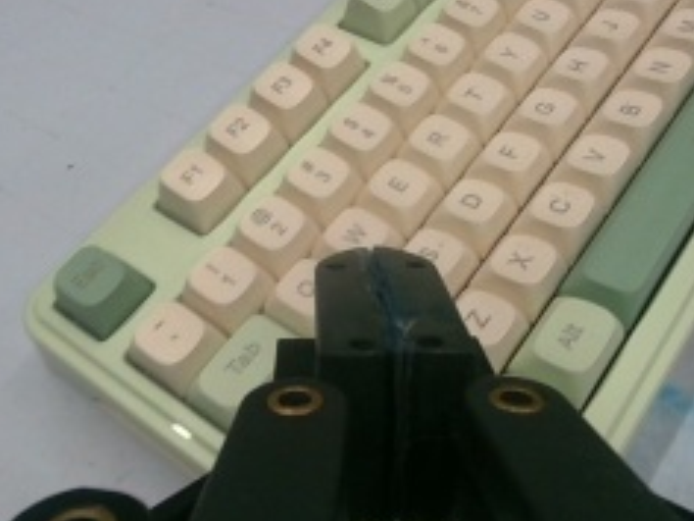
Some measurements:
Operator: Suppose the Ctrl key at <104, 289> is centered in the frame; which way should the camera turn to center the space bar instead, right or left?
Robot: right
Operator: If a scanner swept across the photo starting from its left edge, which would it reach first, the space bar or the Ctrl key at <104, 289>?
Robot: the Ctrl key
